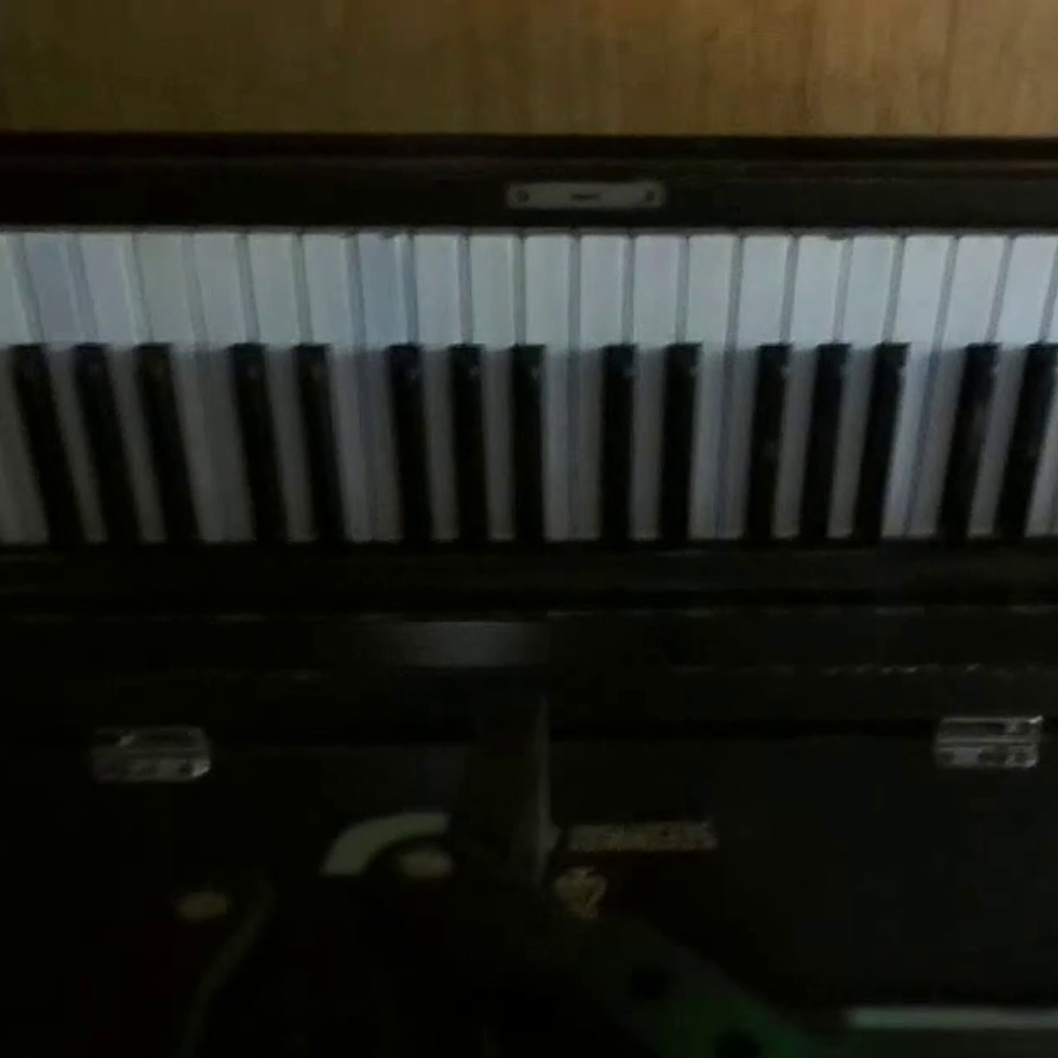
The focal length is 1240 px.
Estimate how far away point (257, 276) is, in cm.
53.9
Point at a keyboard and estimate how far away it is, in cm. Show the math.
Pixel: (590, 369)
Endpoints: (631, 547), (633, 161)
Size in pixels = √((633 - 631)² + (547 - 161)²) = 386 px
Real size ≈ 17.3 cm
Depth = focal length × real size / size in pixels = 1240 × 17.3 / 386 = 55.6 cm
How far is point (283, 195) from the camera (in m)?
0.54
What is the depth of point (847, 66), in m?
1.22
